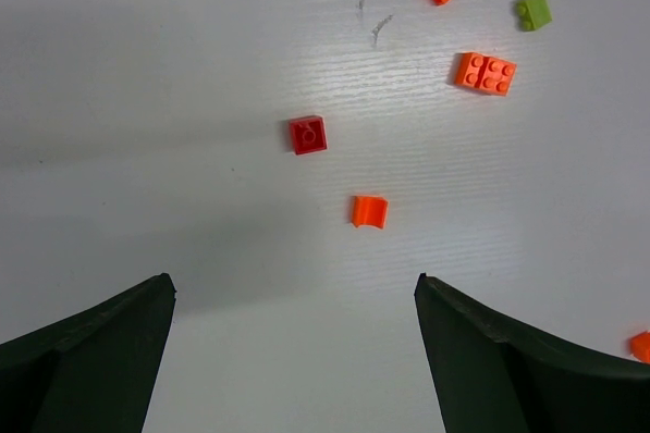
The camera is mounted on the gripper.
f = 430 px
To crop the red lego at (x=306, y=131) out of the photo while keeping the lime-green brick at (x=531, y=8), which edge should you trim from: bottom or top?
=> bottom
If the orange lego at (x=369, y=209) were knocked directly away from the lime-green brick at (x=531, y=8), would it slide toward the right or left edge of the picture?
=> left
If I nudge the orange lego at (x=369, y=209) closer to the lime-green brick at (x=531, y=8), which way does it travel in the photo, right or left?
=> right
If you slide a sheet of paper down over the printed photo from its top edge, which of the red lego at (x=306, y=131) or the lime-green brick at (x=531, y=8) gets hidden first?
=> the lime-green brick
